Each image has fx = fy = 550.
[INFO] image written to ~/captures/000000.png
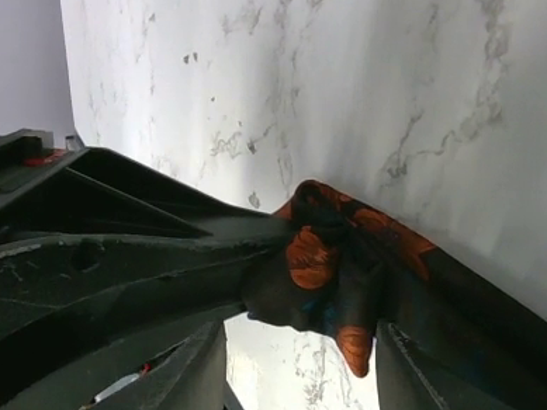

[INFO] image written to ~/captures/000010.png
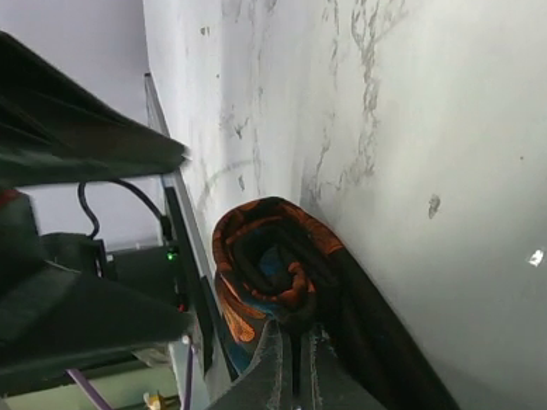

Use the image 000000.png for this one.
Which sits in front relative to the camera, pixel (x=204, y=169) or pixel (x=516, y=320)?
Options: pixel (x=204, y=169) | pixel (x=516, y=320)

pixel (x=516, y=320)

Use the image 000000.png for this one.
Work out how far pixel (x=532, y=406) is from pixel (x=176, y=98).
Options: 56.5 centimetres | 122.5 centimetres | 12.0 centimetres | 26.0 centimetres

26.0 centimetres

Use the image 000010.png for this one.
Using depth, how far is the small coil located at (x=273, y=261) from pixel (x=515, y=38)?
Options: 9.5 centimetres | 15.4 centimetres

9.5 centimetres

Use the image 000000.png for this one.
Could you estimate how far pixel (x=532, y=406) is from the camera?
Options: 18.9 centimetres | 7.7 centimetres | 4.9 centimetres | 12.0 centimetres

12.0 centimetres

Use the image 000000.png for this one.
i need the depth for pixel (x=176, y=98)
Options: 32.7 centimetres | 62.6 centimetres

32.7 centimetres

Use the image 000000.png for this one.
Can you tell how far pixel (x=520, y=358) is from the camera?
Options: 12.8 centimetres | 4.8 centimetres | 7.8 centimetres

12.8 centimetres

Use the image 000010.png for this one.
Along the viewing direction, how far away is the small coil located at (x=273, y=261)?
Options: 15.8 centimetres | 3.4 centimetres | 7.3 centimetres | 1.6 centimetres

15.8 centimetres

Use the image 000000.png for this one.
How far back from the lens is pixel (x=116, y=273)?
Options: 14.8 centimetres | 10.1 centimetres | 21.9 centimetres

14.8 centimetres

